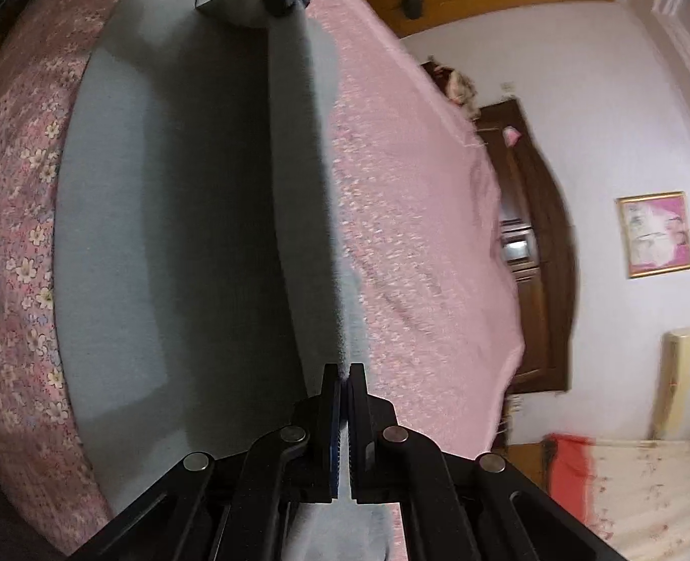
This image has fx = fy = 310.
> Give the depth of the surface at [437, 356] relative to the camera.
The surface at [437, 356] sits about 52.2 centimetres away.
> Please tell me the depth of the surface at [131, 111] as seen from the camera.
Roughly 13.6 centimetres from the viewpoint.
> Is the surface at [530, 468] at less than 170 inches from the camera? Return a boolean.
True
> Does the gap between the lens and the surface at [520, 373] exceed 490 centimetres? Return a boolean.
False
